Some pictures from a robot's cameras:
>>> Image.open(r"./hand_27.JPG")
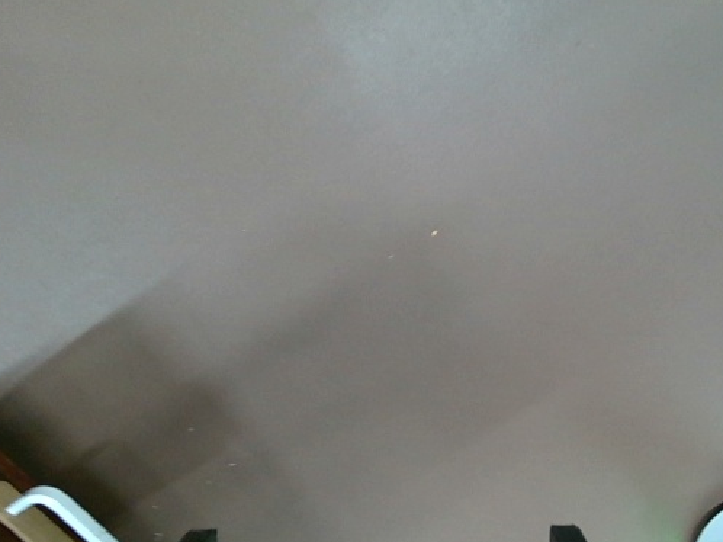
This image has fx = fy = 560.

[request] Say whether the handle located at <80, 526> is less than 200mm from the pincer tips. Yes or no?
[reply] no
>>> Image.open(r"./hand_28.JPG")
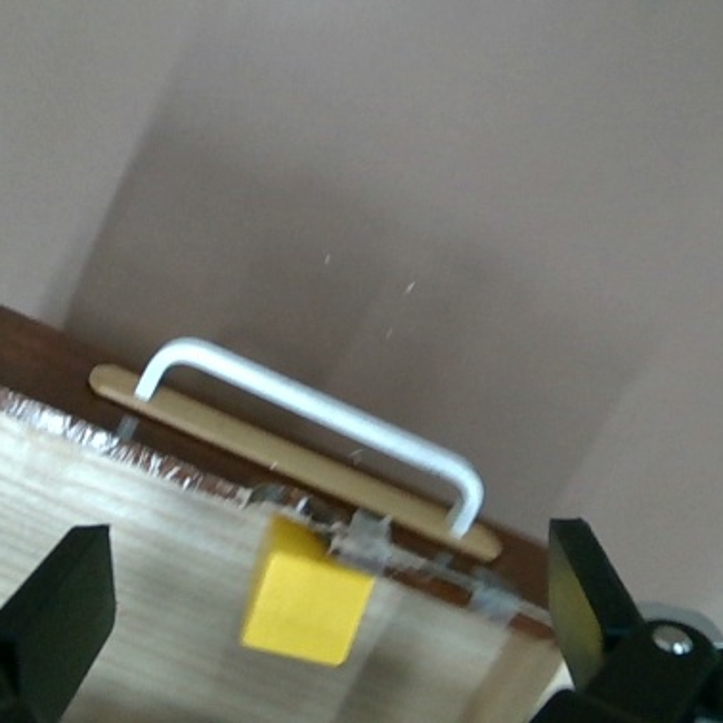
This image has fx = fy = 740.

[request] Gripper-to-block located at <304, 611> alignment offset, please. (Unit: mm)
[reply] left by 21mm / down by 106mm
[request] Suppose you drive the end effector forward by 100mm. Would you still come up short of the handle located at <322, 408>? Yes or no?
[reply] yes
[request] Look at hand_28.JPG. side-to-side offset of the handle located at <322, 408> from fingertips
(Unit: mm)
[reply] left by 14mm
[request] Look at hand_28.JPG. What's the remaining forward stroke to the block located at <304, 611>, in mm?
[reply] approx. 143mm
